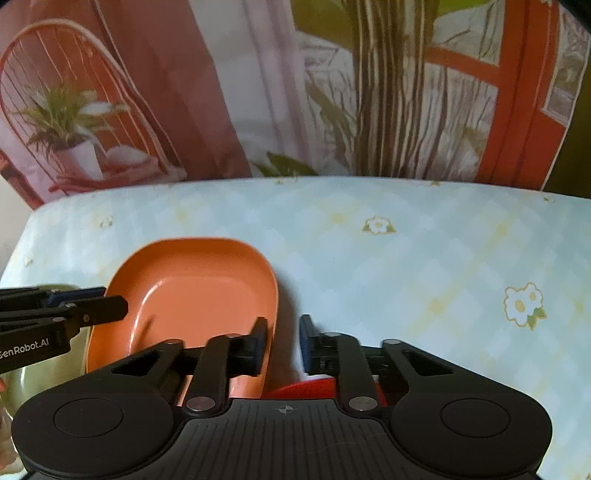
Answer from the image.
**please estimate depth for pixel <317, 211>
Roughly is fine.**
Its depth is about 9 inches.

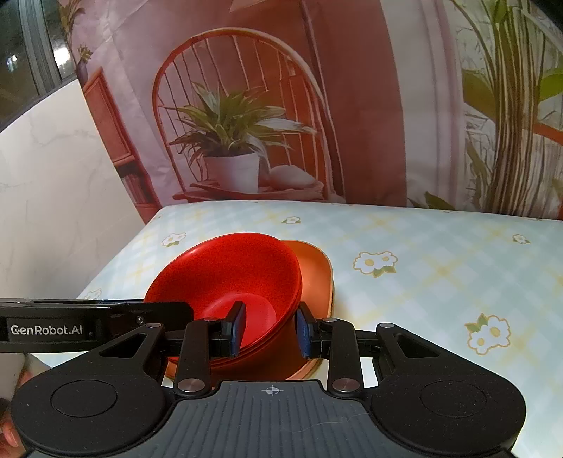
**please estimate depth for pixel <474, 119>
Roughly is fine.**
Its depth is about 10 inches.

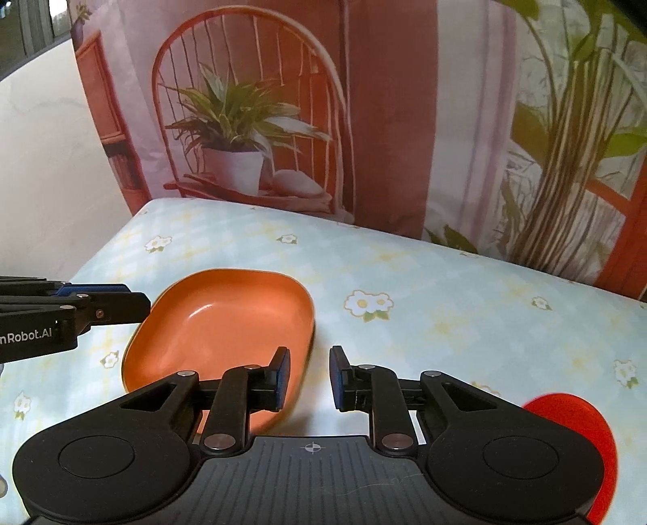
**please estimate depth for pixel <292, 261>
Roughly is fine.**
Its depth is about 13 inches.

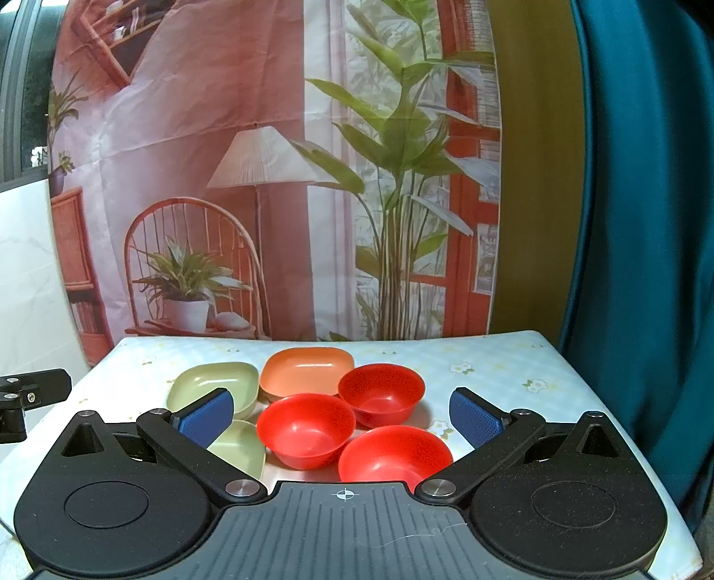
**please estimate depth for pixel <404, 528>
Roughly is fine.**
Its depth is about 2 inches.

